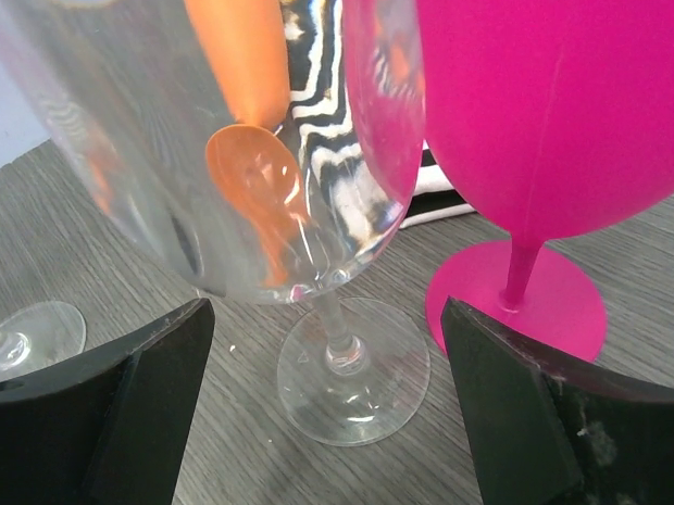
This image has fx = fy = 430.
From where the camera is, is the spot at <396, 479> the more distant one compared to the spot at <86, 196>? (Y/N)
N
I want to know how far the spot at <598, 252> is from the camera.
19.9 cm
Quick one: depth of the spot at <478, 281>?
19.8 cm
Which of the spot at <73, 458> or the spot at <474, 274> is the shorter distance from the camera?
The spot at <73, 458>
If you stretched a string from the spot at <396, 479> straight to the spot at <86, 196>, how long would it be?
27.6 cm
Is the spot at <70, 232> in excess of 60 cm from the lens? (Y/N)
N
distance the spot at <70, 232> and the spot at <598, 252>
30.9 cm
